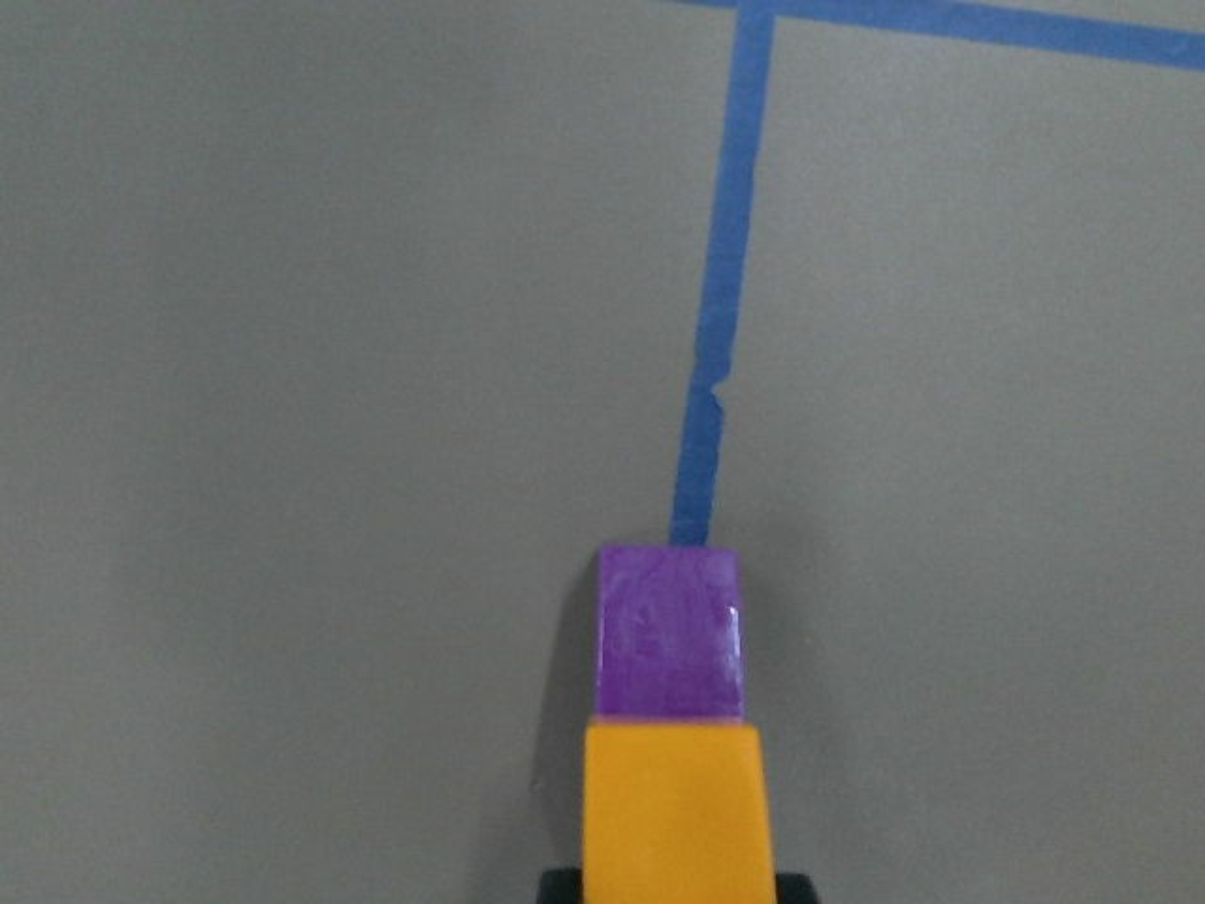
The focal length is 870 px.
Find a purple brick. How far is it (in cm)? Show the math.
Pixel: (667, 597)
Endpoints: (599, 632), (739, 632)
Span in pixels = 739 - 599 = 140 px
True span ≈ 3.0 cm
Distance = focal length · true span / span in pixels = 870 · 3.0 / 140 = 18.6 cm
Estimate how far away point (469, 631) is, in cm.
21.1
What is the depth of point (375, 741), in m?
0.209
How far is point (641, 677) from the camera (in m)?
0.183
